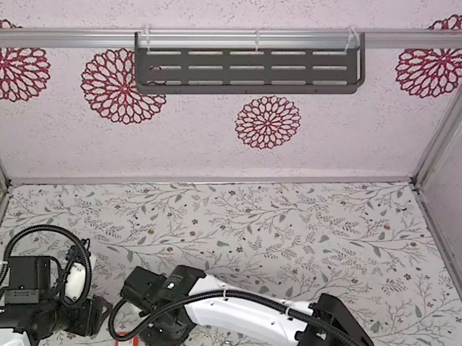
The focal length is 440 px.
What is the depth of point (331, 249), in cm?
109.7
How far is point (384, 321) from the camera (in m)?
0.97
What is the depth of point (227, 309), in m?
0.60
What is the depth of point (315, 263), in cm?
107.0
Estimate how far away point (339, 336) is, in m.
0.58
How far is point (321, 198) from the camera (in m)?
1.20
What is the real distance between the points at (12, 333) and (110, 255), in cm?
52.9
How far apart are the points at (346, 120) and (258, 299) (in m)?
0.73
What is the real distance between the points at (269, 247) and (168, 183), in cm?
34.0
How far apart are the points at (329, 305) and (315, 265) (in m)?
0.53
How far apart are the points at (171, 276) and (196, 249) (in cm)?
41.4
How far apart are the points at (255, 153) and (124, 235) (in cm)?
43.0
